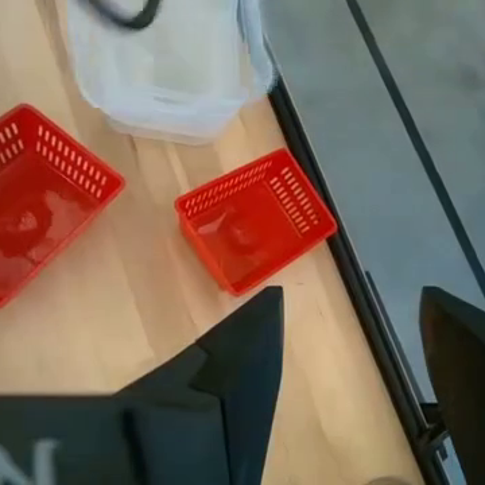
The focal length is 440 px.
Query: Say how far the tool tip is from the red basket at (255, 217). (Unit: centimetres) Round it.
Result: 42
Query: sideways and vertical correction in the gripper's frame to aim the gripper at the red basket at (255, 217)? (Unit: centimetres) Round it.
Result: left: 7 and down: 10
